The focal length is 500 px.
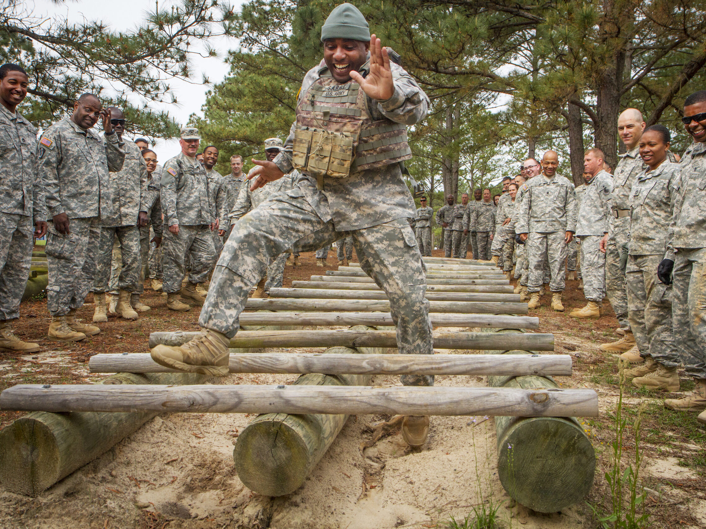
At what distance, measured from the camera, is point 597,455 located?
269cm

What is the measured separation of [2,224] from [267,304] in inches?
96.0

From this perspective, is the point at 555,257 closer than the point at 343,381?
No

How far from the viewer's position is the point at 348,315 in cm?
403

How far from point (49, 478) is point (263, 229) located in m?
1.43

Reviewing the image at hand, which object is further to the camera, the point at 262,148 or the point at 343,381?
the point at 262,148

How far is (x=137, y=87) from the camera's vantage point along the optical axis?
8.14 m

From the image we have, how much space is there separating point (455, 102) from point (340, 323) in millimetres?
10972

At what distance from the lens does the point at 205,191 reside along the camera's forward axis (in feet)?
24.1

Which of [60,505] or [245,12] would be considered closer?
[60,505]

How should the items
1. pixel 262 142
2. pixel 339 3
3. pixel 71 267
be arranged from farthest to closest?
1. pixel 262 142
2. pixel 339 3
3. pixel 71 267

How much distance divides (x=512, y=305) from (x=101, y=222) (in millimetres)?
4714

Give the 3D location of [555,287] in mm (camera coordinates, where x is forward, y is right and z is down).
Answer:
(7778, 3141, 354)

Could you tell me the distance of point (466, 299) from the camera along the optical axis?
525 cm

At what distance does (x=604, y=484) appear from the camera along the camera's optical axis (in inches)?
95.7

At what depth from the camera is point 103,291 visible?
6187mm

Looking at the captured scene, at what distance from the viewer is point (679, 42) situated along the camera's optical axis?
7.33m

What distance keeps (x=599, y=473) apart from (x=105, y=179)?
5.41 meters

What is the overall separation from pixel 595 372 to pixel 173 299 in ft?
17.9

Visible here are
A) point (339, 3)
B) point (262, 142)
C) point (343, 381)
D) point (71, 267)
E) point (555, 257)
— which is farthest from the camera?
point (262, 142)

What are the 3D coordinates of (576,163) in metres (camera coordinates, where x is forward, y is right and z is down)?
(11.13, 4.96, -2.24)

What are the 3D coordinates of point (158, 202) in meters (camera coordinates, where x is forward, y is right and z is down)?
(7.66, -2.93, -0.93)

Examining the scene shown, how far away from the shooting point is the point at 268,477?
2.20 metres
